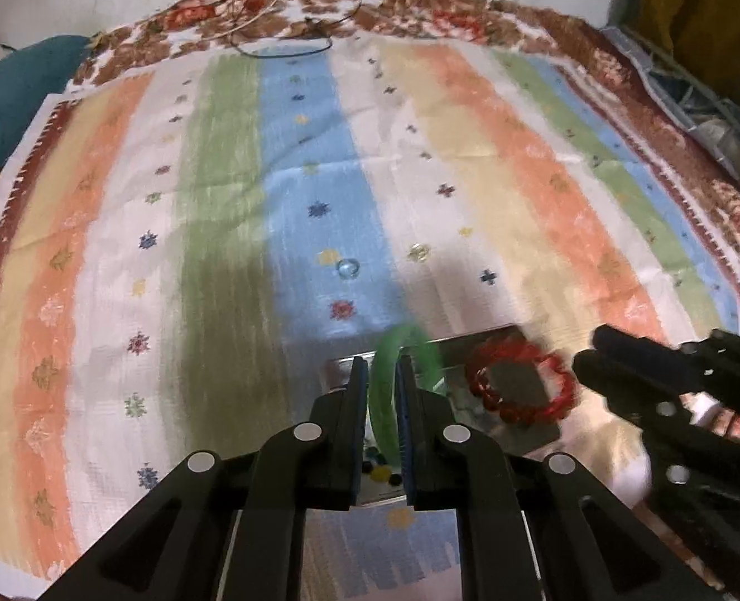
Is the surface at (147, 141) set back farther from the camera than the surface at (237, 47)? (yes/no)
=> no
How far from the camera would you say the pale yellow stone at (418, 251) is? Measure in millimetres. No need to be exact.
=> 328 mm
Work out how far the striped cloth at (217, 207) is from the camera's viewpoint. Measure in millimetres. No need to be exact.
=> 331 mm
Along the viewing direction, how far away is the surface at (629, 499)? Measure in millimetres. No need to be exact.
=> 215 mm
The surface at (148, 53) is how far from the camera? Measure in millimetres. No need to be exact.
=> 488 mm
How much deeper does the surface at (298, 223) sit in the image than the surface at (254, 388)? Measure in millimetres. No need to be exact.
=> 83 mm
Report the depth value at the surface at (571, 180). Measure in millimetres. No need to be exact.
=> 419 mm
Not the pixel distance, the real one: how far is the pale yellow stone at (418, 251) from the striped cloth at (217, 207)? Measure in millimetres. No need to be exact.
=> 216 mm
